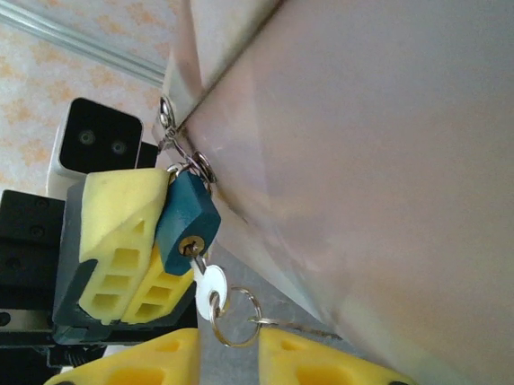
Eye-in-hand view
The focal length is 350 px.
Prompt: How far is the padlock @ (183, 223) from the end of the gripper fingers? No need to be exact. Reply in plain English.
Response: Distance from the claw tips to the padlock @ (183, 223) is estimated at 0.04 m.

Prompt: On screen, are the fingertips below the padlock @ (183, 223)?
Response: Yes.

